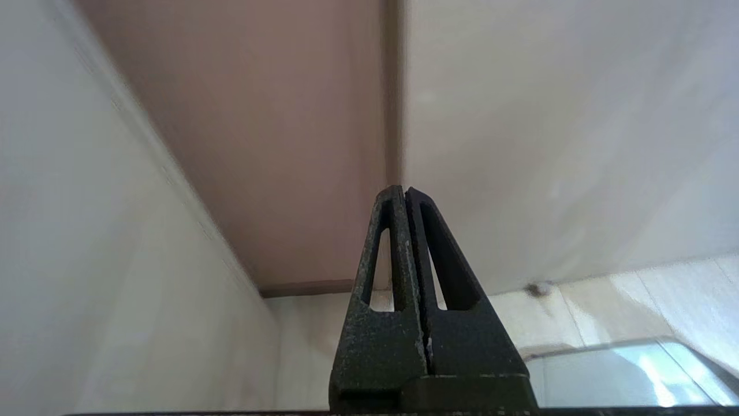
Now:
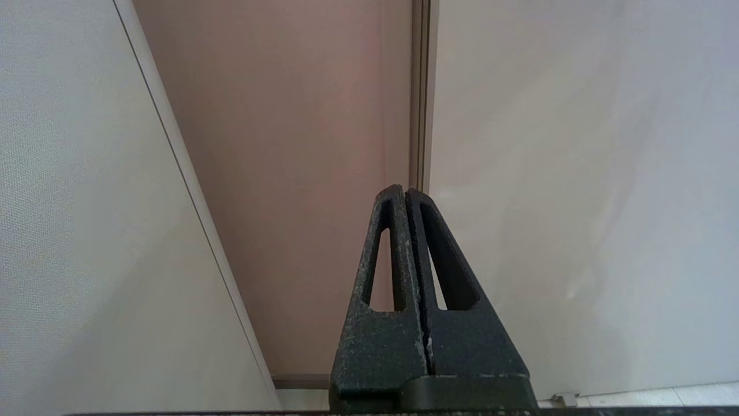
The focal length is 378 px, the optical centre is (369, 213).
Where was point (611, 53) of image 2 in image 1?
out of view
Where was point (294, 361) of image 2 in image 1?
[281, 274]
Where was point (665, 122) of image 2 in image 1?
out of view
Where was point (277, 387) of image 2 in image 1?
[264, 297]
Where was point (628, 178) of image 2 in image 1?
[630, 64]
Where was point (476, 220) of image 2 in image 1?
[459, 123]
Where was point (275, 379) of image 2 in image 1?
[262, 291]
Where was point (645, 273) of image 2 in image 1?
[632, 166]
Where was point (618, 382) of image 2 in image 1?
[591, 267]
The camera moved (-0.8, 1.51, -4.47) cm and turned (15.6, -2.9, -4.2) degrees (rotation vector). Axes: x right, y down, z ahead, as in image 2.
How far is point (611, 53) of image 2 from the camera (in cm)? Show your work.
Same point in image 1: out of view, so can't triangulate
Depth by eye ≈ 36.9 cm
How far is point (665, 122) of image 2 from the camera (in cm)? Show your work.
Same point in image 1: out of view, so can't triangulate
Depth by eye ≈ 40.9 cm
